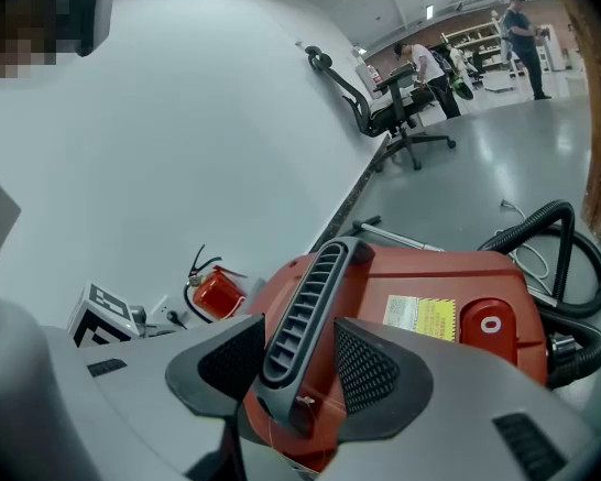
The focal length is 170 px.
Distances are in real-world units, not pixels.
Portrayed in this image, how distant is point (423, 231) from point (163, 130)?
1.117m

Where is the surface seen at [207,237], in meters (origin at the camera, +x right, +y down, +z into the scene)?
(-0.338, -0.010, 0.556)

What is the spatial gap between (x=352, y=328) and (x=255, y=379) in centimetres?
7.1

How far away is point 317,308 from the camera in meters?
0.104

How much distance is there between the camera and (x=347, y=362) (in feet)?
0.286

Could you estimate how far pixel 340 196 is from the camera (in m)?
1.057

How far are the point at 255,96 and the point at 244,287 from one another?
0.909 metres

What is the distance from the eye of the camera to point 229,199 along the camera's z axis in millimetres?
609

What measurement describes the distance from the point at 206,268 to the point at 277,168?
54.5 centimetres

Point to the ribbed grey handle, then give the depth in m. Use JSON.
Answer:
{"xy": [306, 294], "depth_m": 0.113}

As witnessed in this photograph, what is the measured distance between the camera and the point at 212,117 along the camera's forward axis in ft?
1.788

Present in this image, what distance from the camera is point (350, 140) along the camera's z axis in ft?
3.904

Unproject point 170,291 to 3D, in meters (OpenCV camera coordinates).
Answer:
(-0.441, 0.176, 0.465)

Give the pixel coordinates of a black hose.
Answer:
[565, 264]

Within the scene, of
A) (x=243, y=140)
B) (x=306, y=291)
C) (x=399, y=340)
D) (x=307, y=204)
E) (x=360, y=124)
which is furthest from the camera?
(x=360, y=124)

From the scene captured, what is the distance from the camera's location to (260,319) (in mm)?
99

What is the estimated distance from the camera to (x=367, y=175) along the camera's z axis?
1298 millimetres

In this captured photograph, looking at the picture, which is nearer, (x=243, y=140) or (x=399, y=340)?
(x=399, y=340)

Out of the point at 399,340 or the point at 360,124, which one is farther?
the point at 360,124
